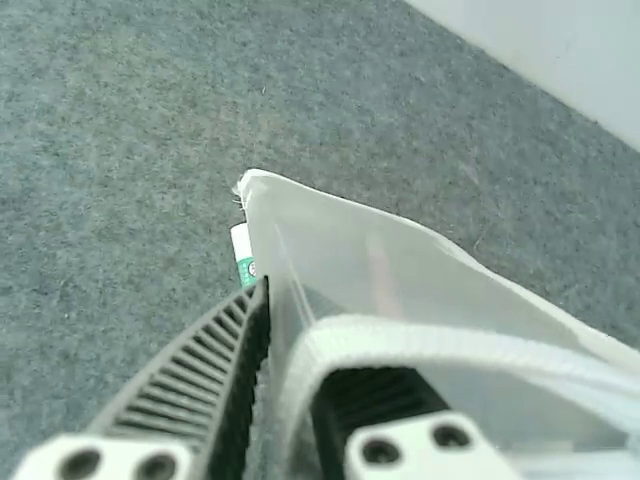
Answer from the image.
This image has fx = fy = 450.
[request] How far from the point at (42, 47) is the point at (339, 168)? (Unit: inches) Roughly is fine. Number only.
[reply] 9
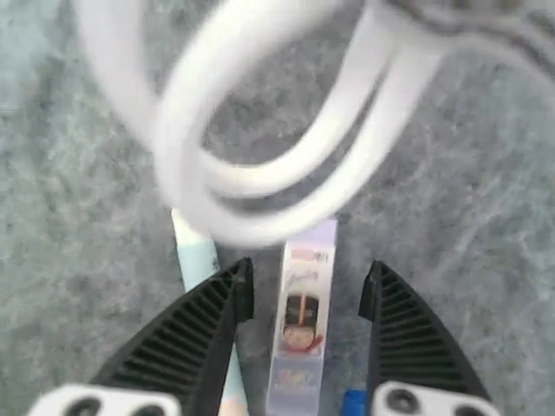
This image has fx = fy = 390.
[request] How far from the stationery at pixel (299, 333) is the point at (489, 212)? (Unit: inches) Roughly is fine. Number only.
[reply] 3
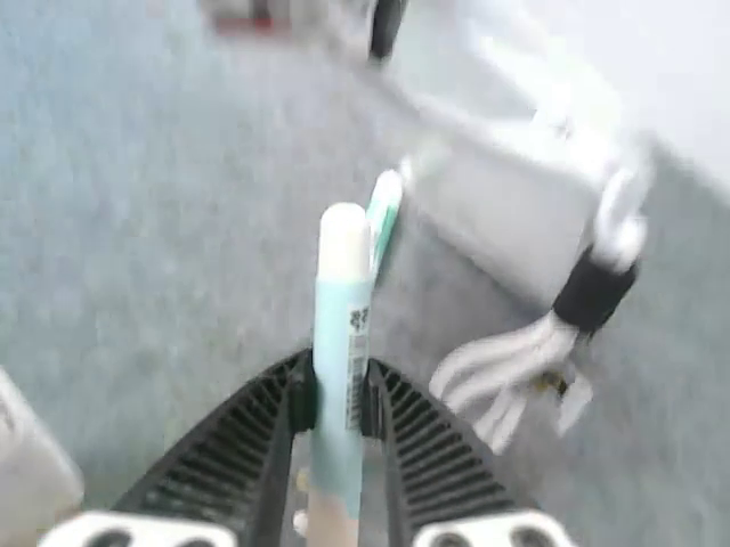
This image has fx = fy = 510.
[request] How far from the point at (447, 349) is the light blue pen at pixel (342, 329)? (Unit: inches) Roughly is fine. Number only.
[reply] 9
